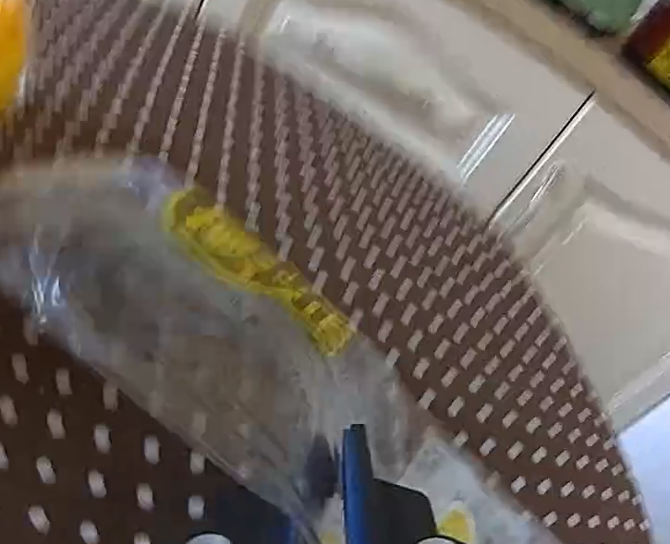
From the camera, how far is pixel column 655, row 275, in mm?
About 637 mm.
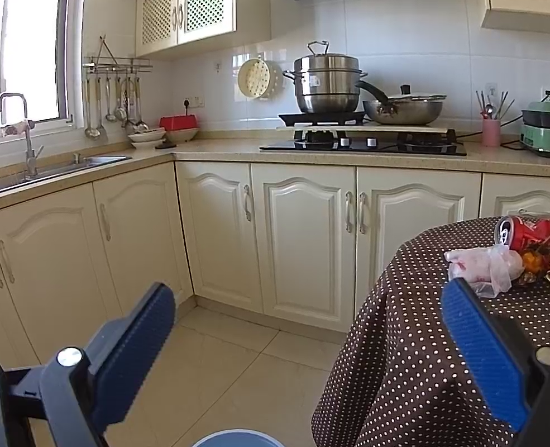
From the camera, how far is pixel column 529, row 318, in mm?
About 319 mm.
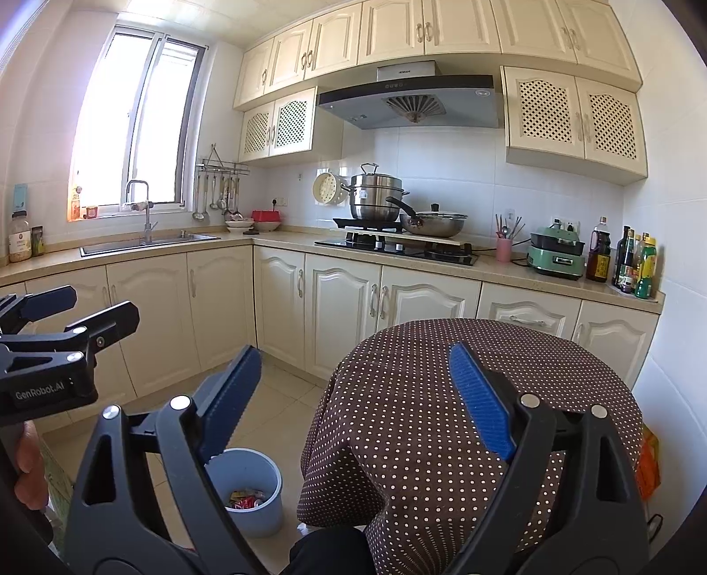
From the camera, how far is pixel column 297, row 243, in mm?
About 1343 mm.
